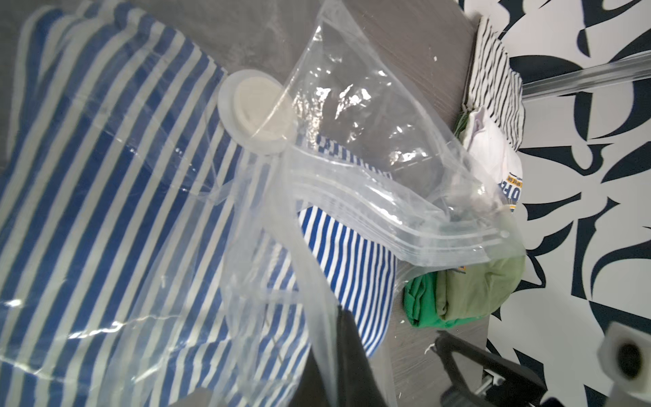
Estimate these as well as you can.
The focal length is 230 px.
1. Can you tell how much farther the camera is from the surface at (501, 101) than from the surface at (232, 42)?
327 millimetres
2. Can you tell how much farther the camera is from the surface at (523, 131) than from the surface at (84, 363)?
437 millimetres
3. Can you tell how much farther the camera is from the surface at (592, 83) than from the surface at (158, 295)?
379 millimetres
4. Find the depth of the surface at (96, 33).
131 millimetres
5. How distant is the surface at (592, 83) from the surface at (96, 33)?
874 millimetres
